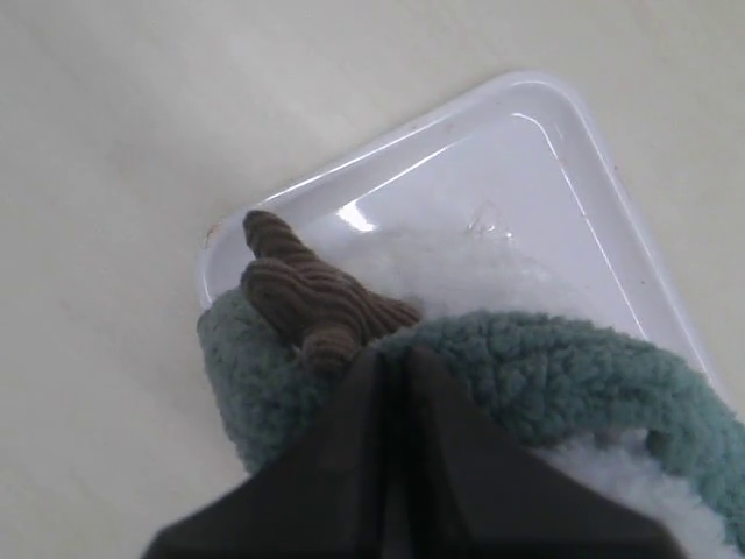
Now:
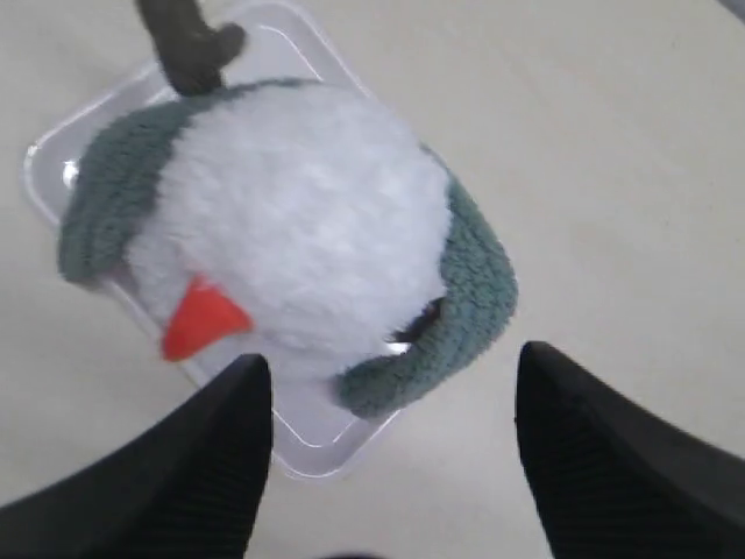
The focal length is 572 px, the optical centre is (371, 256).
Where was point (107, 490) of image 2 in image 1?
on the gripper
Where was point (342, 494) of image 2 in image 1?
out of view
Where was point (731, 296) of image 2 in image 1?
out of view
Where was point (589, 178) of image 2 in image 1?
out of view
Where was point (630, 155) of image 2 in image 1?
out of view
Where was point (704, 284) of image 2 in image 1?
out of view
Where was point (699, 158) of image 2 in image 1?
out of view
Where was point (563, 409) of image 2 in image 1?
on the gripper
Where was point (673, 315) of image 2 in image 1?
out of view
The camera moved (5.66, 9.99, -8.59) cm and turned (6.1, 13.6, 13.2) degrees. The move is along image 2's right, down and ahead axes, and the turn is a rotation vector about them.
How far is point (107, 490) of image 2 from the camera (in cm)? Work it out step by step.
Match in image 1: it moves with the camera, so can't triangulate
Depth ≈ 6.8 cm
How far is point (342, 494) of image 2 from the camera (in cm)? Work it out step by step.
Match in image 1: out of view, so can't triangulate
Depth ≈ 35.0 cm
